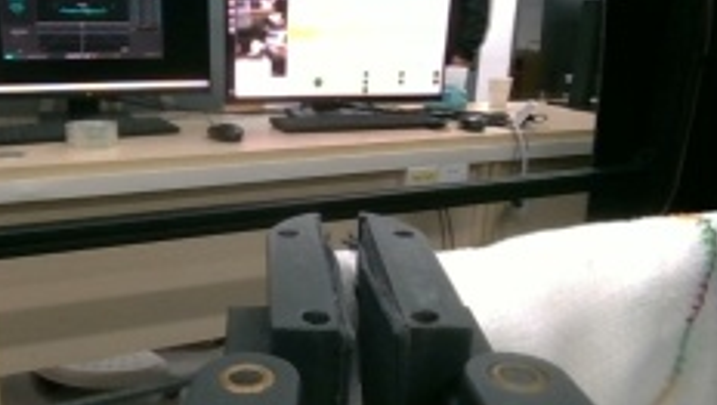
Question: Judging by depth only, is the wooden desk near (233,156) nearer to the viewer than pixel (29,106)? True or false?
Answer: true

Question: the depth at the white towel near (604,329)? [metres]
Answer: around 0.162 m

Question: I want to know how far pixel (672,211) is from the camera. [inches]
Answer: around 59.2 in

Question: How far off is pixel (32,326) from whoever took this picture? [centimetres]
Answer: around 122.7 cm

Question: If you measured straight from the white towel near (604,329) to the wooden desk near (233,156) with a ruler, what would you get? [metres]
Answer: around 1.223 m

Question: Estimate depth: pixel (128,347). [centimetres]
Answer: around 134.4 cm

